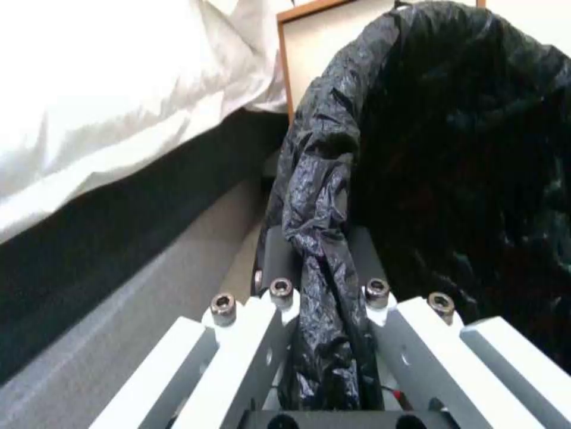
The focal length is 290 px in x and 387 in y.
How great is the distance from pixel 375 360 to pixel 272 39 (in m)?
0.552

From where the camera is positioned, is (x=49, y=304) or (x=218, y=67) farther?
(x=218, y=67)

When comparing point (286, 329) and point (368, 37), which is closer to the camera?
point (286, 329)

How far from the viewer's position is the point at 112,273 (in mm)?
422

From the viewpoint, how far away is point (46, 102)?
287 mm

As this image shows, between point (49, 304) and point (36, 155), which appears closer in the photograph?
point (36, 155)

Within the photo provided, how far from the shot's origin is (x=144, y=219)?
0.460 meters

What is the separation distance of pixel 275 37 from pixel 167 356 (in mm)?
558

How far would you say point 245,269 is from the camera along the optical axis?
76.9 cm

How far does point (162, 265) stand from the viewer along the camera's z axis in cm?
51.0

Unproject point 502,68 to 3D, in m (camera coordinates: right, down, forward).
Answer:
(0.123, -0.064, 0.165)

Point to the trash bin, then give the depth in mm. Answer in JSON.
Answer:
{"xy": [463, 155], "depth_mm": 190}

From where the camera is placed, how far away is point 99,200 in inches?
15.19

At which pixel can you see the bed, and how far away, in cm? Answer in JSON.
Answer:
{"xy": [119, 119], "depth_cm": 35.8}

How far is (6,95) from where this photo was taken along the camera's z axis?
0.260 meters

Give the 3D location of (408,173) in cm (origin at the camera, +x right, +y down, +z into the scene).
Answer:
(8.0, -2.2, 19.4)

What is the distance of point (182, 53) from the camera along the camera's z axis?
425 millimetres

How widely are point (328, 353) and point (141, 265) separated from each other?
45.7cm

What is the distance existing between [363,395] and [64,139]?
1.165 ft
